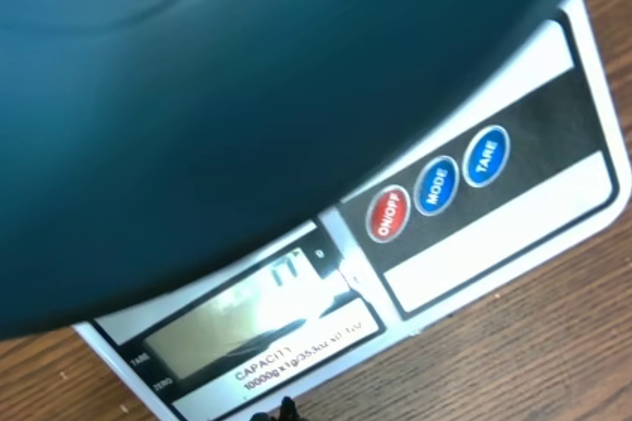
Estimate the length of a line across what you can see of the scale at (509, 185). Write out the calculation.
Actual size ≈ 15.0 cm
Opposite edges: (148, 404), (609, 97)
Size in the image = sqrt((609 - 148)^2 + (404 - 97)^2) = 554 px
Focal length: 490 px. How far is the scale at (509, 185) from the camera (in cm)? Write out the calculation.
Depth = focal length * actual size / size in the image = 490 * 15.0 / 554 = 13.3 cm
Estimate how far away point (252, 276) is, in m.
0.132
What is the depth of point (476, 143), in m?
0.122
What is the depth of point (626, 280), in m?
0.155
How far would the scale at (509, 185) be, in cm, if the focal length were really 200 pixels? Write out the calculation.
Depth = focal length * actual size / size in the image = 200 * 15.0 / 554 = 5.4 cm
